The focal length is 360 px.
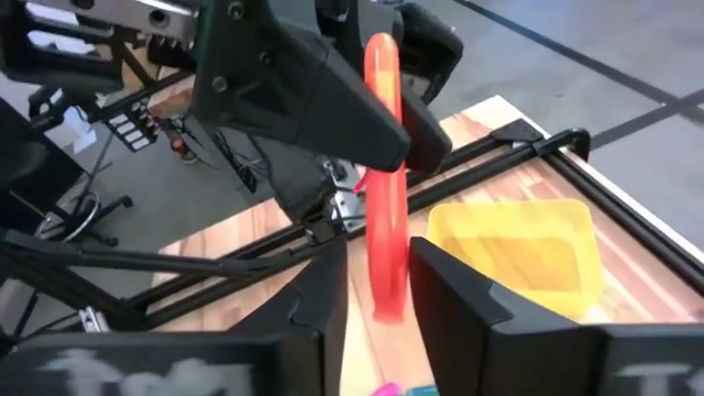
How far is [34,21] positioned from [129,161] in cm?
347.4

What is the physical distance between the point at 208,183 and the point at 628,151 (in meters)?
2.304

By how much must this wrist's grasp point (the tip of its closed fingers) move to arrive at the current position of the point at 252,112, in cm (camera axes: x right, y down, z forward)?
(-4.4, -4.7, 1.6)

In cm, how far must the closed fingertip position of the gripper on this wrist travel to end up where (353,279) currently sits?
44.1

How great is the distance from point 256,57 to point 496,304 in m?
0.103

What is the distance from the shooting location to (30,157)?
7.027 feet

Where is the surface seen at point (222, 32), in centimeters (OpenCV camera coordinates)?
(-3.9, -5.0, 11.0)

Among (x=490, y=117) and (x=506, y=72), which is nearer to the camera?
(x=490, y=117)

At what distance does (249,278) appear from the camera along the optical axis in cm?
58.2

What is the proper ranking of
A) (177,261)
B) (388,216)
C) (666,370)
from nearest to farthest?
(666,370) < (388,216) < (177,261)

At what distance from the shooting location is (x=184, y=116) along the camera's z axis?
1.442 meters

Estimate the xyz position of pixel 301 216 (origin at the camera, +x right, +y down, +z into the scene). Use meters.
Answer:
(-0.069, 0.031, 0.523)

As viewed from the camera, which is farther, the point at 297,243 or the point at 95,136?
the point at 95,136

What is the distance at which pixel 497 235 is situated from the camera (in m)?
0.501

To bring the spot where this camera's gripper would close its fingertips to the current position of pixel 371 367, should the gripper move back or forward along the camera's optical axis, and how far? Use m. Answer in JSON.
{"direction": "forward", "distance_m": 0.331}

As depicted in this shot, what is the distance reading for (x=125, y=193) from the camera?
8.839 feet

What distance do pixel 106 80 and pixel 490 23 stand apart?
3.042 m

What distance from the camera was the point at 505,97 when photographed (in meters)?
2.010

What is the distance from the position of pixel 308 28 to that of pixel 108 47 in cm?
7.2

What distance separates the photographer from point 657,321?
372 mm

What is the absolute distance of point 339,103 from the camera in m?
0.104

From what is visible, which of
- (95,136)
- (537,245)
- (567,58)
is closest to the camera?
(537,245)

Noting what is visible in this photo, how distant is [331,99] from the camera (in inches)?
4.12

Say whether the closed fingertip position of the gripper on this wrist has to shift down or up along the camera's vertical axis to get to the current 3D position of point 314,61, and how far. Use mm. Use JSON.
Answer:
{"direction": "up", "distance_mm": 58}

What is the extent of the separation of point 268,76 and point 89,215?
2.907 m

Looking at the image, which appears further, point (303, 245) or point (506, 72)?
point (506, 72)

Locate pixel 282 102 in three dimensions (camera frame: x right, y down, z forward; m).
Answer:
(-0.022, -0.030, 0.118)
